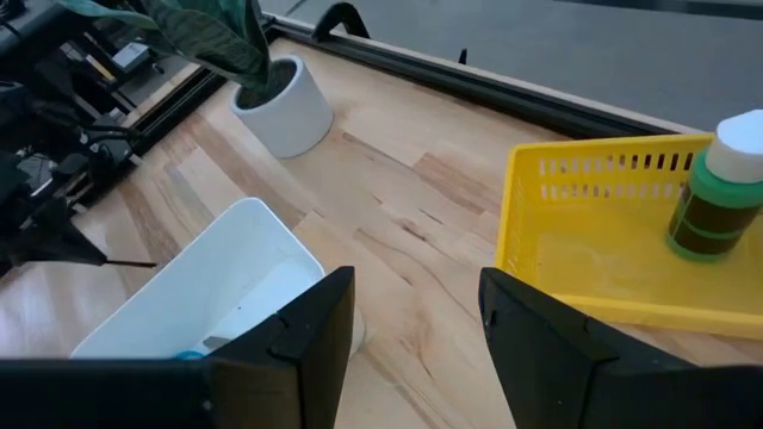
To center on the yellow tray at pixel (591,190), the arm must translate right.
The distance between the lens and the small green paint bottle at pixel (717,212) is 200mm.
The sideways correction needed to align the end effector with the small green paint bottle at pixel (717,212) is 164mm to the right.
The distance from the camera to the yellow tray at pixel (591,190) is 279mm.
